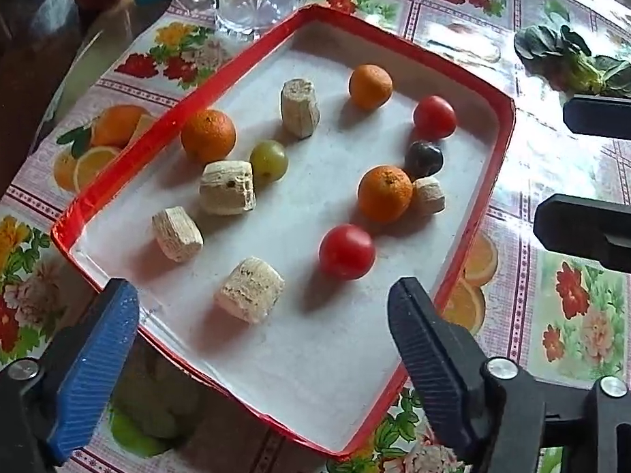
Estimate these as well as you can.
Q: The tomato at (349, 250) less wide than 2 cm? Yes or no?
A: No.
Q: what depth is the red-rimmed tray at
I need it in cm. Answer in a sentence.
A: The red-rimmed tray sits about 20.8 cm away.
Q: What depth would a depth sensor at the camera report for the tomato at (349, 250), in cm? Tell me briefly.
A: Somewhere near 22.3 cm.
